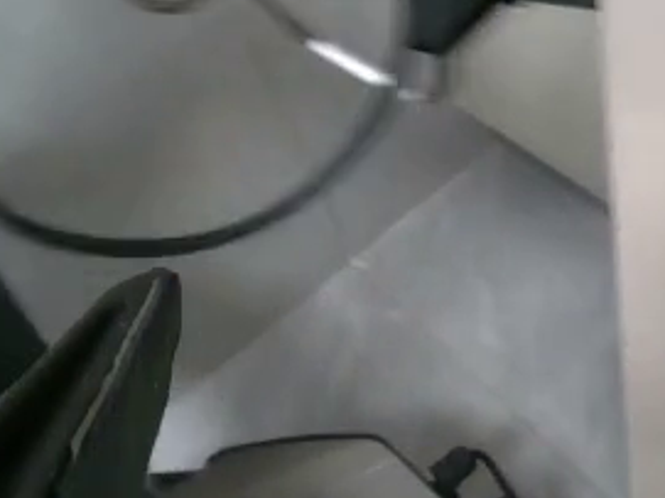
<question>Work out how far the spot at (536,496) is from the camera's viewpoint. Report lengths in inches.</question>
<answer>Somewhere near 32 in.</answer>
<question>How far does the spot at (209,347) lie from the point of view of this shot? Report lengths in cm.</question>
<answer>Somewhere near 105 cm.</answer>
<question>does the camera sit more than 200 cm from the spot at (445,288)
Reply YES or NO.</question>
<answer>NO</answer>
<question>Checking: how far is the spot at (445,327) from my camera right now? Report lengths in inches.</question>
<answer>38 in or so.</answer>
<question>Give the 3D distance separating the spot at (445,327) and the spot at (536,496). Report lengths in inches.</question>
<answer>approx 9 in</answer>
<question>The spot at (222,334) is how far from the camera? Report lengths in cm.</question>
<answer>Roughly 105 cm from the viewpoint.</answer>
